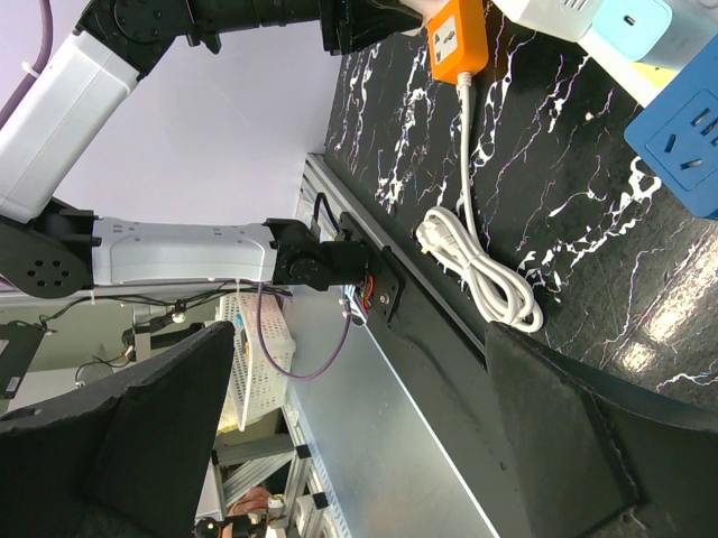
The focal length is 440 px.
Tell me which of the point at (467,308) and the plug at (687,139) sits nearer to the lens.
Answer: The plug at (687,139).
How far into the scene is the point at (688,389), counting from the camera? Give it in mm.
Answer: About 271 mm.
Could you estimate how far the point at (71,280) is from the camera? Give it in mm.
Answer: About 423 mm.
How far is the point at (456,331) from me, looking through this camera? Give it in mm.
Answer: About 469 mm.
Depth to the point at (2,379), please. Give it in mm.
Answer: About 705 mm.
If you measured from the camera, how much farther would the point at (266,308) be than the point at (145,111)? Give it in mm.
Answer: About 310 mm.
